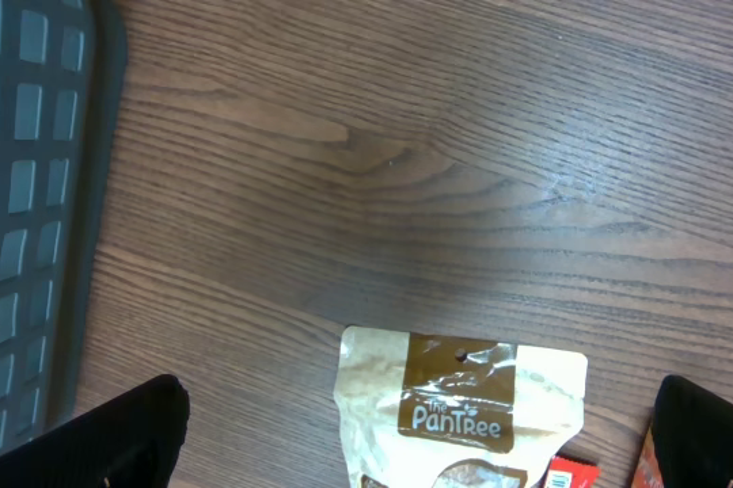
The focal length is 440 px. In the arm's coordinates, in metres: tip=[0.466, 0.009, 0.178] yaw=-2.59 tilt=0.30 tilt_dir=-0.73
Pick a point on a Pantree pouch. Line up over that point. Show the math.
Pantree pouch: pixel (460, 407)
Where the gripper would land: (438, 251)
Gap right in the image ~ 0.017 m
Gap up in the image ~ -0.094 m
Image right, in the arm's axes = (cos(yaw), sin(yaw)) = (cos(-2.59), sin(-2.59)) = (-0.852, -0.524)
Image up, in the arm's axes = (-sin(yaw), cos(yaw)) = (0.524, -0.852)
Move = gap right * image right + gap up * image up = 0.017 * (-0.852, -0.524) + (-0.094) * (0.524, -0.852) = (-0.064, 0.071) m
Target = tip + move = (0.466, 0.009) + (-0.064, 0.071) = (0.402, 0.080) m
Distance to move = sqrt((-0.064)**2 + 0.071**2) = 0.096 m
Already lined up (within 0.02 m)? 0.096 >= 0.02, so no
